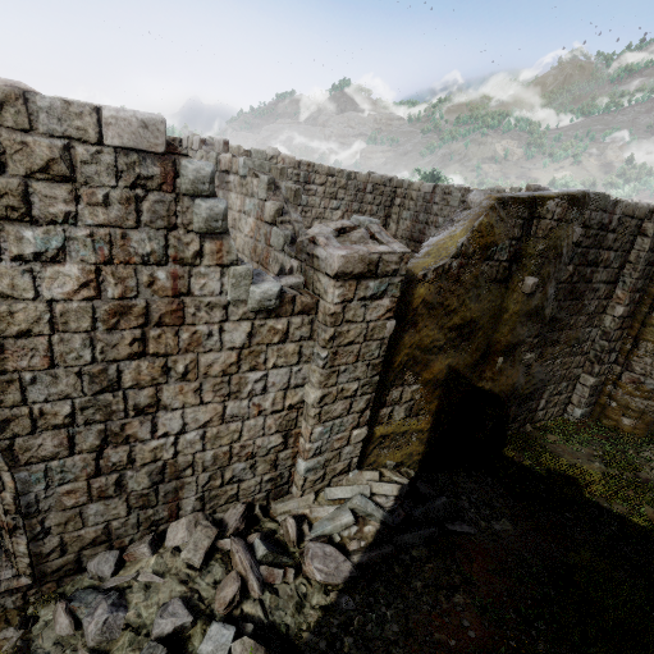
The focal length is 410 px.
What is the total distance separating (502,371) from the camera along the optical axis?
925cm

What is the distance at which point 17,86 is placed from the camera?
380 cm

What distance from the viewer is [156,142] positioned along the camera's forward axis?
435 centimetres

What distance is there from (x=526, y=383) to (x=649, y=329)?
398 cm

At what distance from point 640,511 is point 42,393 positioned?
11.3 m

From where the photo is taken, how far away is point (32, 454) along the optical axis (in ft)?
15.7

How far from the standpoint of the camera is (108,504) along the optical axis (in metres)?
5.55

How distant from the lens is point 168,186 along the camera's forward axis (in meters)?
4.57

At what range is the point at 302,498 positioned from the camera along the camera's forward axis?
7.36 meters

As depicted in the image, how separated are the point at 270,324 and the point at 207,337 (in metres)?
0.92

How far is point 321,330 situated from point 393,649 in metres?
4.53

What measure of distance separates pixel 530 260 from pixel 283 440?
19.7ft

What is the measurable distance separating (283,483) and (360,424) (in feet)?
5.79

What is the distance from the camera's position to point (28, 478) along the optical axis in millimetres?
4857

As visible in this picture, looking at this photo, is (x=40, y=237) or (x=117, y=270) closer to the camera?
(x=40, y=237)

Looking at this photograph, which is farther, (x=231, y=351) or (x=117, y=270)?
(x=231, y=351)

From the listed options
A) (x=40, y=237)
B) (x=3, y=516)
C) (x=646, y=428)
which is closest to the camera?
(x=40, y=237)

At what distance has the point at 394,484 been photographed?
7.99m

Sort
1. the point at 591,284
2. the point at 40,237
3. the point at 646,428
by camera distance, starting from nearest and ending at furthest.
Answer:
the point at 40,237 < the point at 591,284 < the point at 646,428

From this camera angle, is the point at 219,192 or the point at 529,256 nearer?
the point at 529,256

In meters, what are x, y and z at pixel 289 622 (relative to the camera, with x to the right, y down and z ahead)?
(-0.53, 4.18, 5.56)

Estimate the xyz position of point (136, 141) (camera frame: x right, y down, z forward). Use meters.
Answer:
(-1.98, -1.91, 4.26)

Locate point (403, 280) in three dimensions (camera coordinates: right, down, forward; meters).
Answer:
(1.29, -0.77, 7.05)
